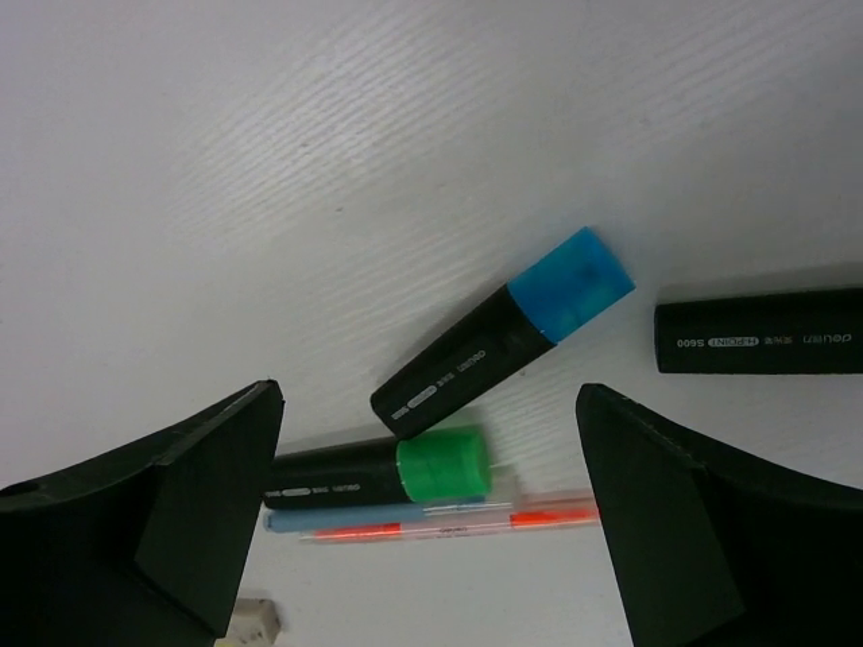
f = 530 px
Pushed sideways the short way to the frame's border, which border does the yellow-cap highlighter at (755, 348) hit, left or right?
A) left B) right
B

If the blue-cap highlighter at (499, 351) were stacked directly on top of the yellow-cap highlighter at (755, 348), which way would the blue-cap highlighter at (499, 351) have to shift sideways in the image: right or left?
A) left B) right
B

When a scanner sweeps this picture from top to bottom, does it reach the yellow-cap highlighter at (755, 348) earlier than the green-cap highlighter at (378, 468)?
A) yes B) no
A

